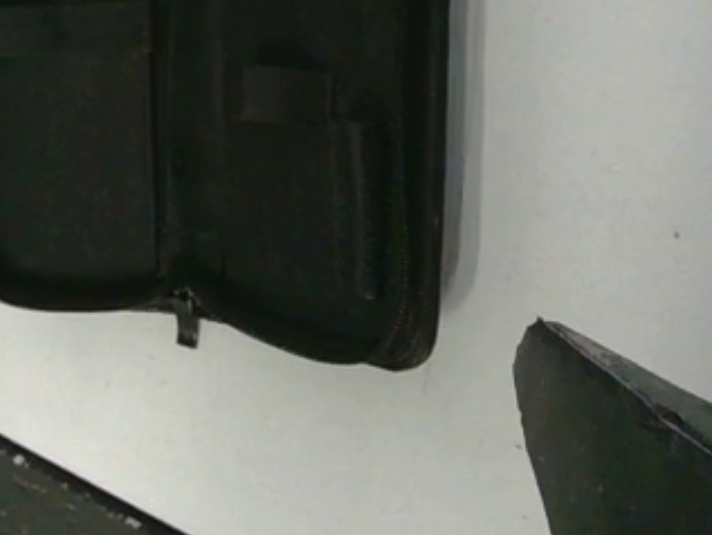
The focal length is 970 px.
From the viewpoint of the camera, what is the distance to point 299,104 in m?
0.31

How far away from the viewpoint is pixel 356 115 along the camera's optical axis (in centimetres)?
30.2

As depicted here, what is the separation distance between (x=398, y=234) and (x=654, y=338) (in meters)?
0.08

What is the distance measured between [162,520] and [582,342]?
0.31 metres

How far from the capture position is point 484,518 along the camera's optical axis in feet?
1.04

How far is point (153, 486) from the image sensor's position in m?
0.40

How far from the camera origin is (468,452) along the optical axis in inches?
12.47

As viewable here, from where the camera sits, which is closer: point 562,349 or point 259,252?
point 562,349

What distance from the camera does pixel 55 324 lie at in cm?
41.7

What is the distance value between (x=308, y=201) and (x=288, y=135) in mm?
23

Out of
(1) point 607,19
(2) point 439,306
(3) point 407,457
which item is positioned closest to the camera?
(1) point 607,19

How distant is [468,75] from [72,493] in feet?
0.86

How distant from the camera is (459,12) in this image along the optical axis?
0.29 meters

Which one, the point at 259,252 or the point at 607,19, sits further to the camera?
the point at 259,252

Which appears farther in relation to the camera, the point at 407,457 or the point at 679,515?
the point at 407,457

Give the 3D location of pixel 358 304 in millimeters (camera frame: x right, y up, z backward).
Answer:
(0, -11, -310)

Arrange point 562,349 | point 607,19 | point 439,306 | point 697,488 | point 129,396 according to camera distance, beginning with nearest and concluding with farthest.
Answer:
point 697,488 < point 562,349 < point 607,19 < point 439,306 < point 129,396

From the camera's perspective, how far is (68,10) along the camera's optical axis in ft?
1.15

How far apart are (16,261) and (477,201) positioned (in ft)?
0.64

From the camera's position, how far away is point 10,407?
1.459ft

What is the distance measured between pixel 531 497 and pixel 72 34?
230 mm

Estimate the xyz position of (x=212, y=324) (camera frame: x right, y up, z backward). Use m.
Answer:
(-0.056, -0.022, -0.366)

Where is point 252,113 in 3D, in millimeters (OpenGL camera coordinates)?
(-35, 52, -321)
